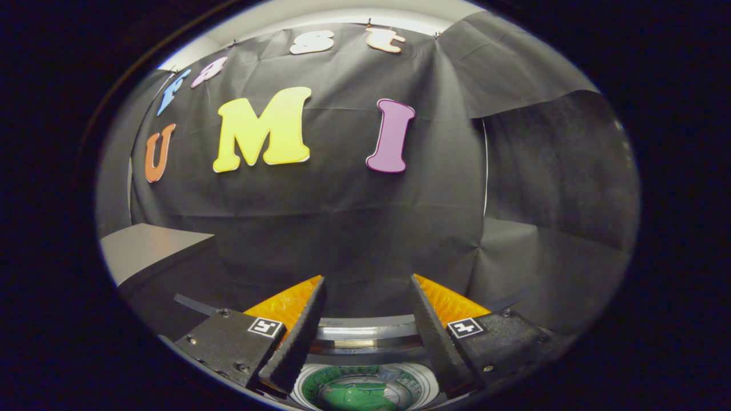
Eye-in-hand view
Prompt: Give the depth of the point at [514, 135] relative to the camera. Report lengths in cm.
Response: I'd estimate 40.4 cm.

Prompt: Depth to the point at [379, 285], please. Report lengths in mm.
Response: The depth is 697 mm.

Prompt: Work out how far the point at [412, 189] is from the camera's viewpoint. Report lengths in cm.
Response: It's roughly 64.7 cm from the lens.

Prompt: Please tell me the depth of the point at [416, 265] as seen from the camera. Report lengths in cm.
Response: It's about 68.4 cm away.

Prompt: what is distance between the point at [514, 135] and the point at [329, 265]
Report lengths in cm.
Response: Around 83.6 cm, point to point.

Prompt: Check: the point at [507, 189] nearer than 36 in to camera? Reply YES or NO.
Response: YES

